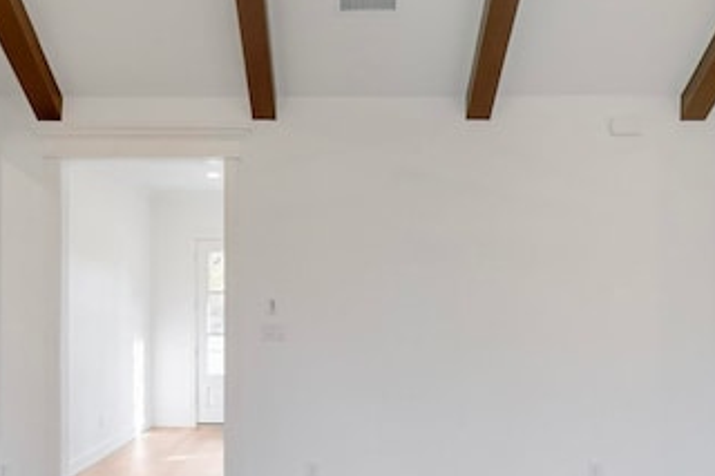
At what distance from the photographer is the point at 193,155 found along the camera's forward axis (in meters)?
4.36

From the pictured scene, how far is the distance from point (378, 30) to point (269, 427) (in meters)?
2.49

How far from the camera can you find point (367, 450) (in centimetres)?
438

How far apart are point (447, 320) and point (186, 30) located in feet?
7.86

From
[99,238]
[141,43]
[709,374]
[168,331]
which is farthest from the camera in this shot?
[168,331]

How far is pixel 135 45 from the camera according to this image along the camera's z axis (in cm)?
403

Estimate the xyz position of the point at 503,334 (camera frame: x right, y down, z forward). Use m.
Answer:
(0.90, 0.63, 4.61)

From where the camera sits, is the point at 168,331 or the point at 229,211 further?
the point at 168,331

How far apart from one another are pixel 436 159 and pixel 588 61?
1.02 metres

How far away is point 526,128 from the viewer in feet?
15.7

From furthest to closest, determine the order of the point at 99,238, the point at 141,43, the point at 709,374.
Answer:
the point at 99,238
the point at 709,374
the point at 141,43

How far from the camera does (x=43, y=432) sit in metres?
4.02

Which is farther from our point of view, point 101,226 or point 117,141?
point 101,226

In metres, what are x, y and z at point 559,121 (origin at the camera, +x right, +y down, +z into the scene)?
(1.23, -0.71, 4.81)

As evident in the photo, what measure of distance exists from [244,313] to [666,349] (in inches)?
105

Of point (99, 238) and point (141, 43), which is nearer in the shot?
point (141, 43)

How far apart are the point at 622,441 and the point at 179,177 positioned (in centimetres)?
470

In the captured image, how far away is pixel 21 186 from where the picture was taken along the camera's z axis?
4.18 meters

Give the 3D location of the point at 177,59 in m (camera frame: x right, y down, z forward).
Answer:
(-1.10, -1.08, 4.15)

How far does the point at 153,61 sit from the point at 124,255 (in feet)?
10.7

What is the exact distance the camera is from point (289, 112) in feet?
14.8

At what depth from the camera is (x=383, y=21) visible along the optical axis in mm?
4154

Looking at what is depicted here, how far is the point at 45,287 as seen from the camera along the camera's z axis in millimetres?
4128
